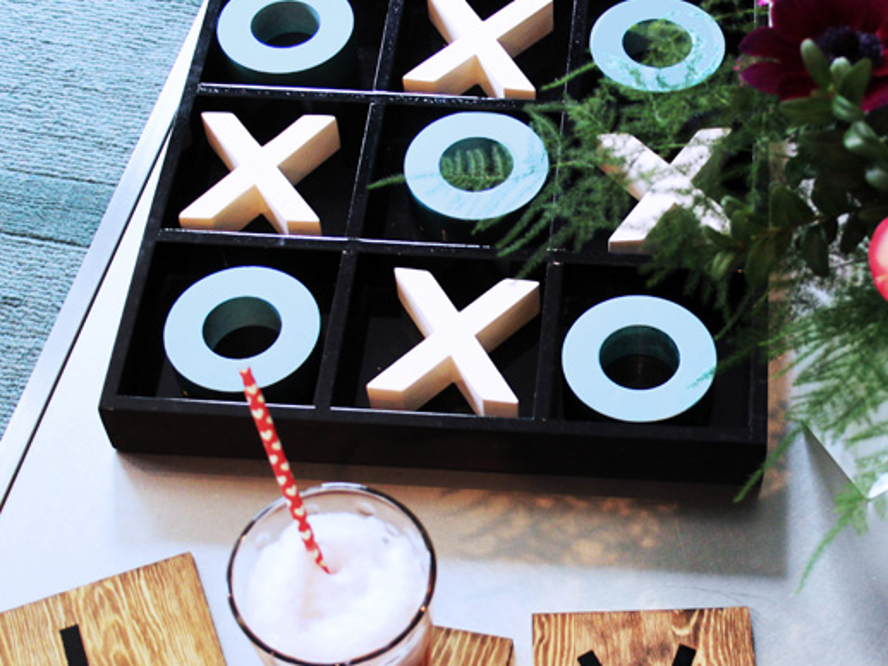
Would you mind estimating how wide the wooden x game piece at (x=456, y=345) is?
0.087 m
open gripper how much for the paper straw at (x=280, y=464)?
0.007 m
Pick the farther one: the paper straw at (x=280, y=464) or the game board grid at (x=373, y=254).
the game board grid
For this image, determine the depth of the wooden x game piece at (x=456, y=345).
0.884 m
